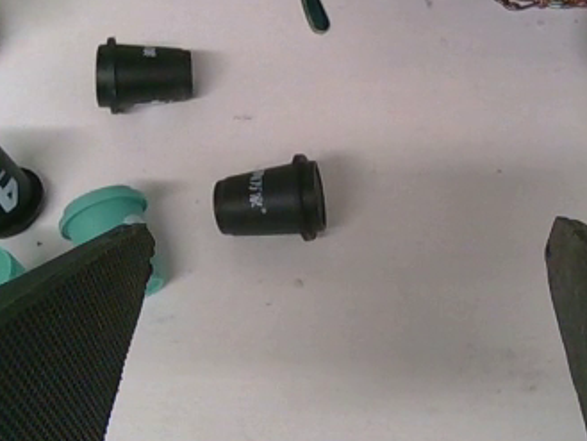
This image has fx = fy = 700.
How far does the camera sit from the point at [45, 363]? ~0.108 m
Is the point at [238, 59] more in the foreground than the point at [247, 295]? Write 1 for yes and 0 for no. 0
So how far away from us is the point at [432, 211] in this picture? ~0.312 m
How far apart are the point at [432, 211] and the point at [33, 54] in real space, point to point? ~0.223 m
Give the 3D distance separating the point at [45, 363] and the point at [247, 295]. ~0.191 m
Give the depth of the point at [33, 54] relative to the camera. ~0.370 m
